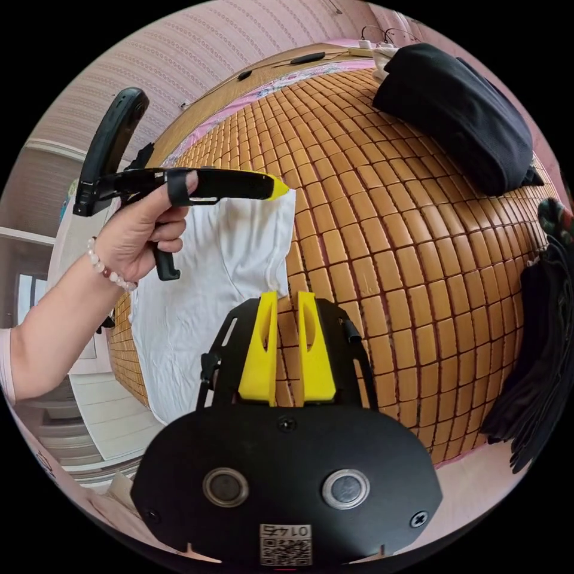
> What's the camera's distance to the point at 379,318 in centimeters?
14.5 centimetres
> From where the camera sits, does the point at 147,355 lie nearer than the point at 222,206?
no
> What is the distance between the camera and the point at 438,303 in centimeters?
12.3 centimetres
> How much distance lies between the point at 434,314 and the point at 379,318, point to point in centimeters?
5.7 centimetres
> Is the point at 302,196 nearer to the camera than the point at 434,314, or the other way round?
the point at 434,314
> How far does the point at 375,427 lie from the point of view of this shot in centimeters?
4.1 centimetres
